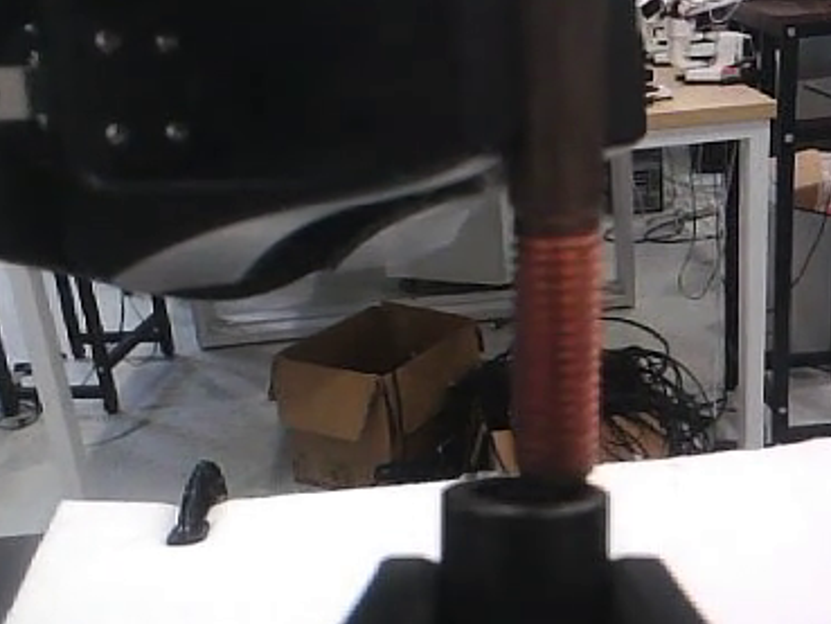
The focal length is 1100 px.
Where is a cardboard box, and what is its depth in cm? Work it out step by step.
Location: (356, 390)
Edge pixels: (290, 436), (479, 341)
Size in the image = √((479 − 290)² + (436 − 341)²) = 212 px
Actual size ≈ 41.4 cm
Distance = focal length × actual size ÷ size in the image = 1100 × 41.4 ÷ 212 = 214.8 cm
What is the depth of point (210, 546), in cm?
62.7
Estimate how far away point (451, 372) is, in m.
2.15
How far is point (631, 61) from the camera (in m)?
0.12
